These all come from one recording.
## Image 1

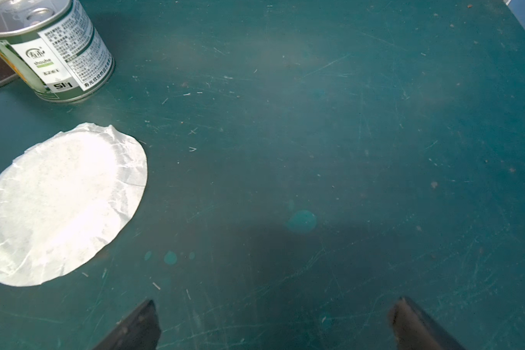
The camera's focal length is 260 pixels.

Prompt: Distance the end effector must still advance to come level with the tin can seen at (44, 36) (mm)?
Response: 158

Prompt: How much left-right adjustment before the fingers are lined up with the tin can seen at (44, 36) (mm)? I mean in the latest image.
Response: left: 174

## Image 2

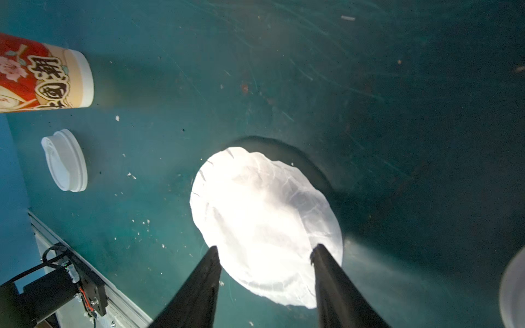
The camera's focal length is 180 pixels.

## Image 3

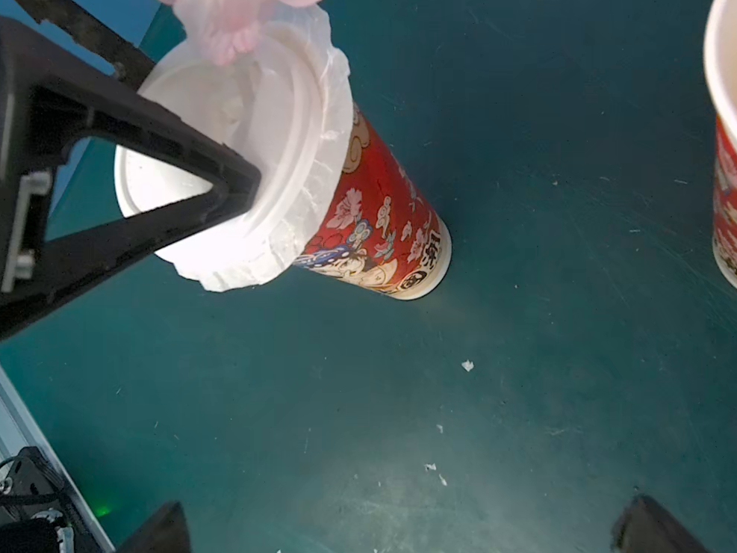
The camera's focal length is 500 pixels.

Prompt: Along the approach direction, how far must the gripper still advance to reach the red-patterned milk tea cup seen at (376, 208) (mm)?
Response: 152

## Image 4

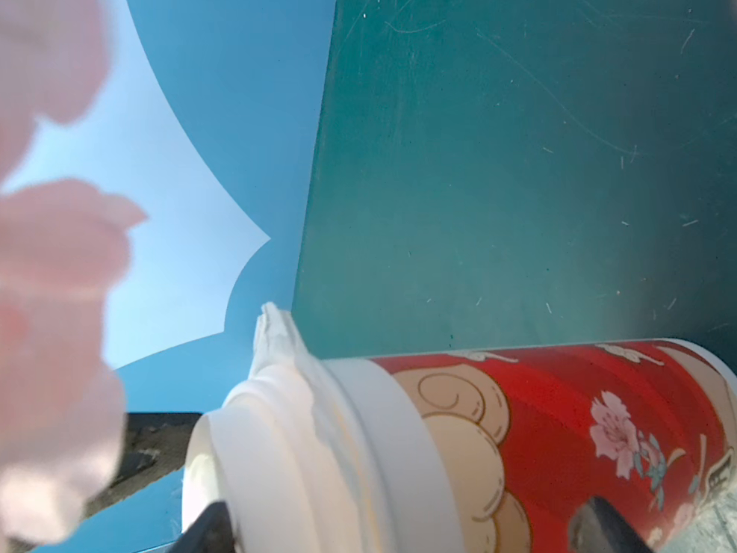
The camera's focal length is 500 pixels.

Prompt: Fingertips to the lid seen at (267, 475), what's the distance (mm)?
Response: 27

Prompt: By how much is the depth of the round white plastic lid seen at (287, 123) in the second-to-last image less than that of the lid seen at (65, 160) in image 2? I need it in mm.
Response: 82

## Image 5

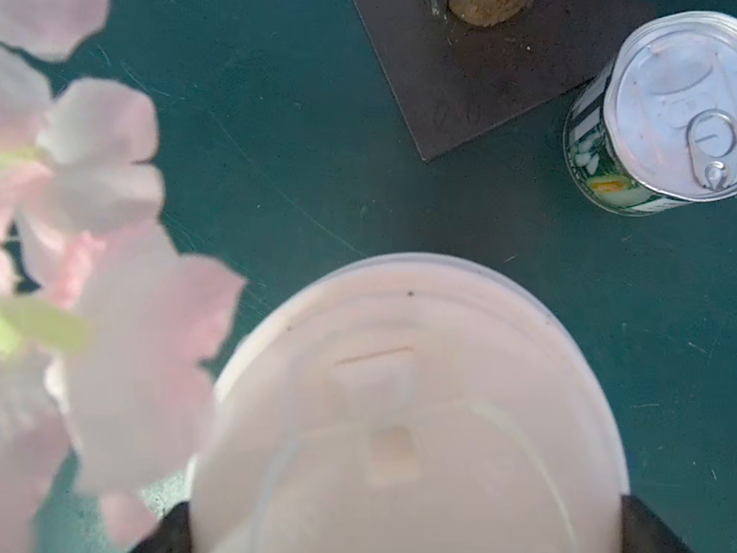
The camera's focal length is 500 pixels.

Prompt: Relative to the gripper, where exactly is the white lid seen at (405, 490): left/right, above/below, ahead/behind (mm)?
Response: right: 2, then up: 17, then back: 1

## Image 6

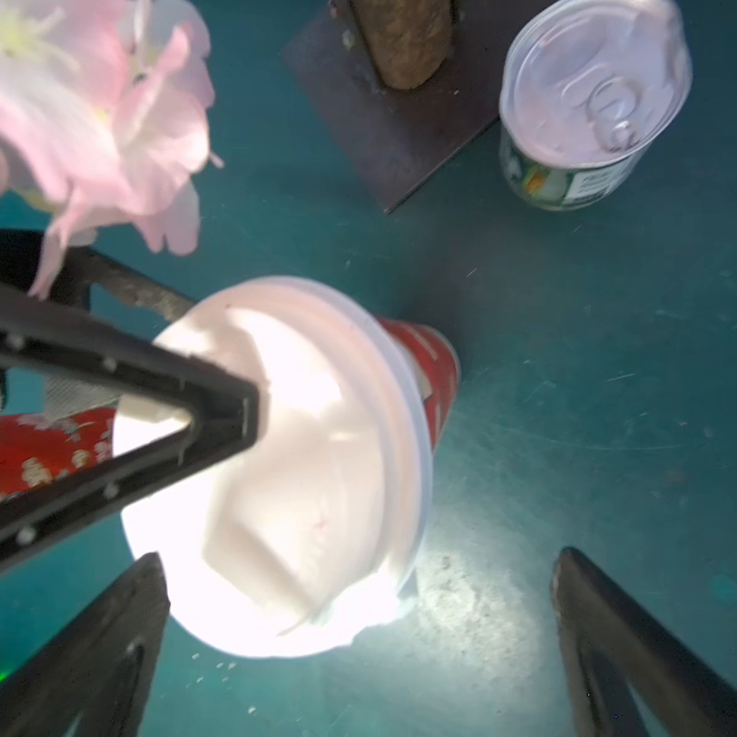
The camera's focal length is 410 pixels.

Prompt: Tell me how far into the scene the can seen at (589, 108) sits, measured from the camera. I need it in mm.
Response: 183

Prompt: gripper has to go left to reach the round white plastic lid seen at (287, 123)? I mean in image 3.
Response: Yes

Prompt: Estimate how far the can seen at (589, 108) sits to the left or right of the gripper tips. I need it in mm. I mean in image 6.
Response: right: 106

